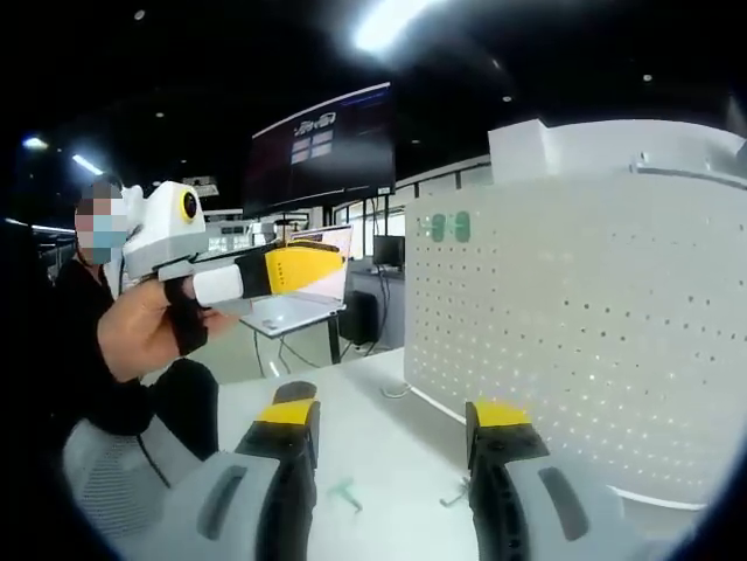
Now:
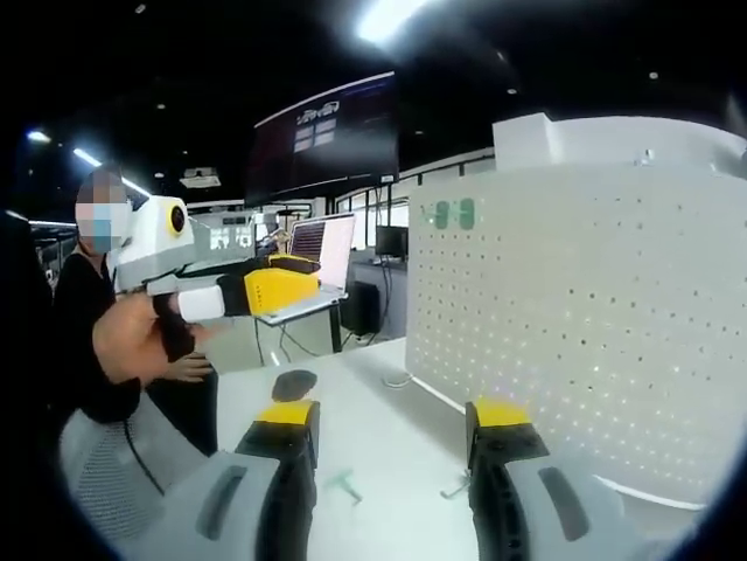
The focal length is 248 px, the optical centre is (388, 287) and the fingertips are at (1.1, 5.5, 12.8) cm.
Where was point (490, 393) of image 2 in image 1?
[488, 402]
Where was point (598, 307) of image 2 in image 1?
[592, 317]
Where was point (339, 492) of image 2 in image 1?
[340, 501]
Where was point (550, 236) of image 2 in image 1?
[545, 248]
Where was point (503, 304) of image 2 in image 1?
[499, 315]
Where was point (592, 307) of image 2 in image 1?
[587, 318]
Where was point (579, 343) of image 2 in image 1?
[574, 352]
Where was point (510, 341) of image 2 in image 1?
[507, 352]
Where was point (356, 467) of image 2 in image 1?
[356, 476]
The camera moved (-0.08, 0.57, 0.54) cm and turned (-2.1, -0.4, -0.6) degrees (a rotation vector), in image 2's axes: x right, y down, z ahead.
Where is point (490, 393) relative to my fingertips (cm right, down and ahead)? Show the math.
In image 1: (488, 402)
Lens distortion: too large to triangulate
Estimated depth ≈ 31.7 cm
Right of the camera ≈ 15.0 cm
Down from the camera ≈ 15.5 cm
From the fingertips = (right, down, depth) - fingertips = (15.0, 15.5, 31.7) - (1.1, 5.5, 12.8) = (13.9, 10.0, 18.9) cm
Is that point where the fingertips would close? no
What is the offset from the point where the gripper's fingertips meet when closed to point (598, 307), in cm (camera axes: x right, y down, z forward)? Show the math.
In image 1: (592, 317)
Lens distortion: too large to triangulate
Estimated depth ≈ 18.8 cm
Right of the camera ≈ 21.8 cm
Down from the camera ≈ 2.2 cm
From the fingertips = (right, down, depth) - fingertips = (21.8, 2.2, 18.8) - (1.1, 5.5, 12.8) = (20.7, -3.3, 6.0) cm
Is that point where the fingertips would close? no
